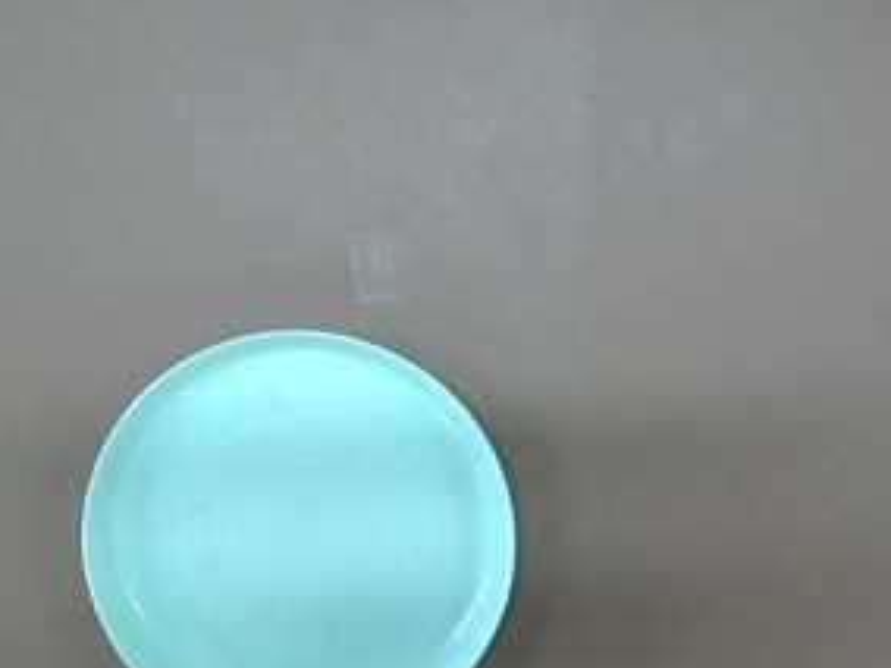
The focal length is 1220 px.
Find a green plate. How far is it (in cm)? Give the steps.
Pixel: (296, 503)
Opposite edges: (83, 539), (512, 539)
Apparent span = 512 - 83 = 429 px
Real span: about 18.4 cm
Distance = focal length * real span / apparent span = 1220 * 18.4 / 429 = 52.3 cm
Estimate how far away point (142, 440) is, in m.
0.523
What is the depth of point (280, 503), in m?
0.533
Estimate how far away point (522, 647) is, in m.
0.545
